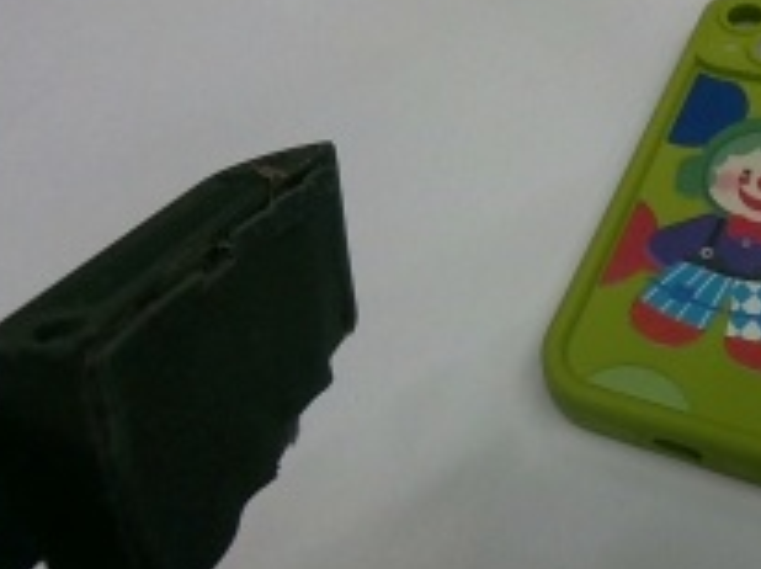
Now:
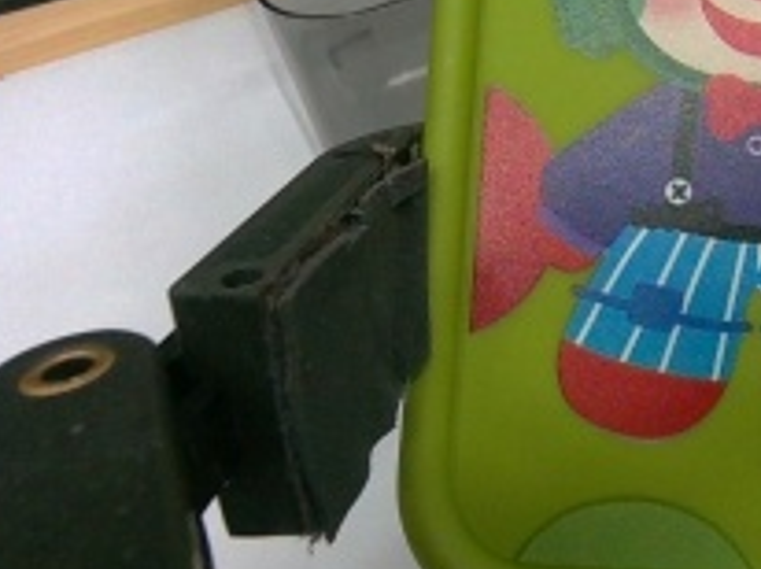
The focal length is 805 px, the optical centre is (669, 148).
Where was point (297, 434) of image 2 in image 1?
on the gripper
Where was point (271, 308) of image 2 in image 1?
on the gripper
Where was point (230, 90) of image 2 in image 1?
out of view
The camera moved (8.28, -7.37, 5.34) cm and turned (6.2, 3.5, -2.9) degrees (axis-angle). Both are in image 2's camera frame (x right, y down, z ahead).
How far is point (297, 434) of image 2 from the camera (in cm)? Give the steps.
Match in image 1: it moves with the camera, so can't triangulate
Depth by eye ≈ 6.2 cm
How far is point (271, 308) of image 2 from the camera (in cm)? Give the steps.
Match in image 1: it moves with the camera, so can't triangulate
Depth by eye ≈ 5.9 cm
